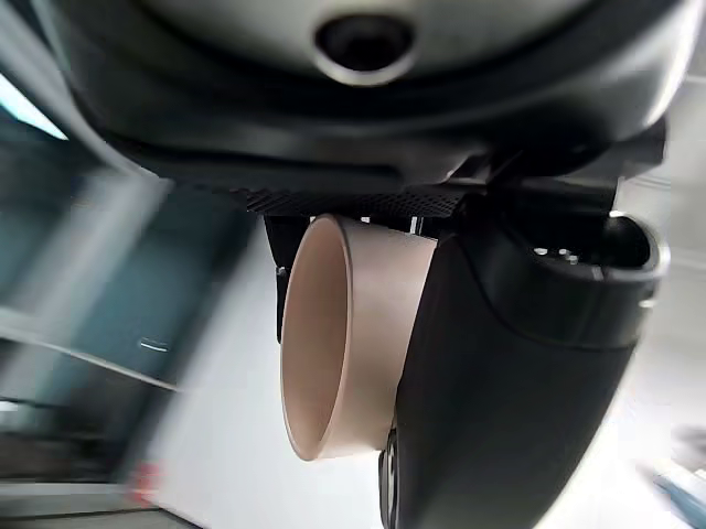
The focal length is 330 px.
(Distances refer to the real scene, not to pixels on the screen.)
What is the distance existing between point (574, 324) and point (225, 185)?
0.068 m

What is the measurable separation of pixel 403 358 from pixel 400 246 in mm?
36

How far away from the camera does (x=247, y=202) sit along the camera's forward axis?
4.31 inches

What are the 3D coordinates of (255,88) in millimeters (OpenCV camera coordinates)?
(-17, -28, 50)

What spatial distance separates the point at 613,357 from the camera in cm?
6.0

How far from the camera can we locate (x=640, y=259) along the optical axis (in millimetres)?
60

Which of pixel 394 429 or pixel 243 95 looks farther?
pixel 394 429

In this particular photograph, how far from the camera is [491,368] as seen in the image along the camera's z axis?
64mm

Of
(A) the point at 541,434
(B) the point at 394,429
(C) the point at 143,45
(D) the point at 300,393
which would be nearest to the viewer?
(C) the point at 143,45

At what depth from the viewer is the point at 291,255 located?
0.486 feet

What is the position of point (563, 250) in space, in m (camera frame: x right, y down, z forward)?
(0.034, -0.005, 0.059)

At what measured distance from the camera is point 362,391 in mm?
95

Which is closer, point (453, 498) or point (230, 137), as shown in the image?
point (230, 137)

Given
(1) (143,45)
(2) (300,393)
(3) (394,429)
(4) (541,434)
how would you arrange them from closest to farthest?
(1) (143,45) → (4) (541,434) → (3) (394,429) → (2) (300,393)

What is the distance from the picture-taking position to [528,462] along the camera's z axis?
69 mm

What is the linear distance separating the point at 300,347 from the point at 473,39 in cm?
13.6

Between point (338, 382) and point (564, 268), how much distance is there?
123 mm

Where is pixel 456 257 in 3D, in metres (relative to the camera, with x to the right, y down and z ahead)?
(0.017, -0.004, 0.065)

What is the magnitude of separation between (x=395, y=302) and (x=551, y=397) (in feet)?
0.152

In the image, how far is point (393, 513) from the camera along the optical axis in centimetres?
9.0

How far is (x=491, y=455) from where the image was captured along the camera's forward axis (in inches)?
2.78

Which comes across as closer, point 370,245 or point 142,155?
point 142,155

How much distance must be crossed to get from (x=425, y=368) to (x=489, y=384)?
1.5 cm
